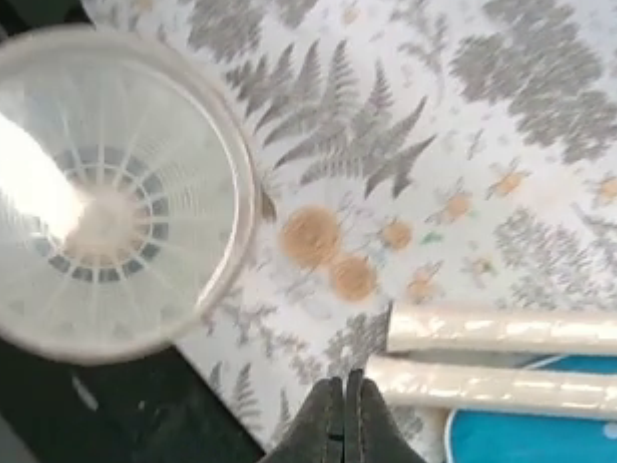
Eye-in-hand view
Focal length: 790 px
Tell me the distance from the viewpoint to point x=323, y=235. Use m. 0.520 m
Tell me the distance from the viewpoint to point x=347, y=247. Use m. 0.514 m
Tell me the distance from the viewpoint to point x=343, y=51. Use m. 0.552 m
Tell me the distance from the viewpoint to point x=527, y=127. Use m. 0.505 m
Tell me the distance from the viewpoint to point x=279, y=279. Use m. 0.519 m
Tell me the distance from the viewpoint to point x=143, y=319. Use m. 0.160 m
